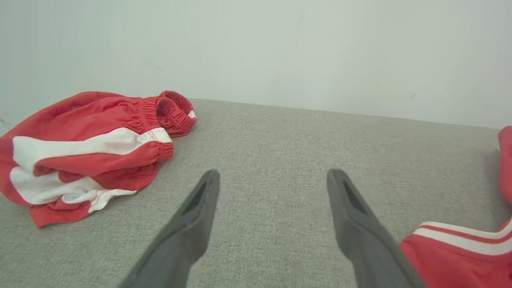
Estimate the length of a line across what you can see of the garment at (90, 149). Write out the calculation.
True size ≈ 22.7 cm
Opposite edges: (2, 192), (189, 102)
Size in pixels = √((189 − 2)² + (192 − 102)²) = 208 px
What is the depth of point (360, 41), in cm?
53.9
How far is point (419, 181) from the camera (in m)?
0.281
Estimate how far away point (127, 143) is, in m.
0.250
